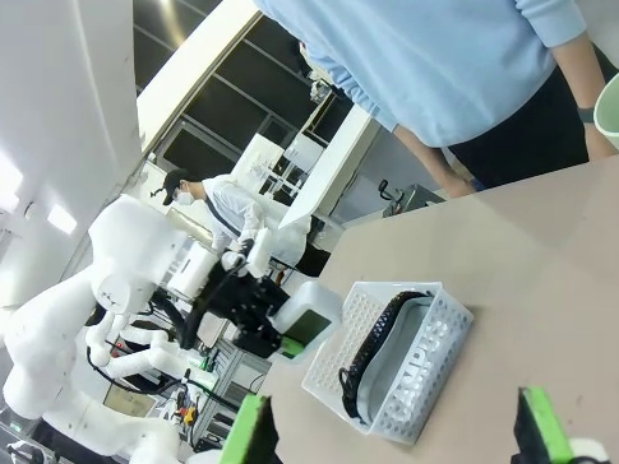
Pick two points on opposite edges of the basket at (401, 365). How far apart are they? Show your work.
Real size ≈ 21.3 cm
Edge pixels: (351, 426), (425, 282)
Size in pixels = √((425 − 351)² + (426 − 282)²) = 162 px
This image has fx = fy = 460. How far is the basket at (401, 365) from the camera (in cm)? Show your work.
Depth = focal length × real size ÷ size in pixels = 460 × 21.3 ÷ 162 = 60.5 cm
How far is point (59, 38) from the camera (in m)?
2.067
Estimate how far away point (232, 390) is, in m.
2.370
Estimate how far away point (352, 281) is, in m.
1.061
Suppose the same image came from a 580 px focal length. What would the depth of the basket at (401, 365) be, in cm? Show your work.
Depth = focal length × real size ÷ size in pixels = 580 × 21.3 ÷ 162 = 76.3 cm
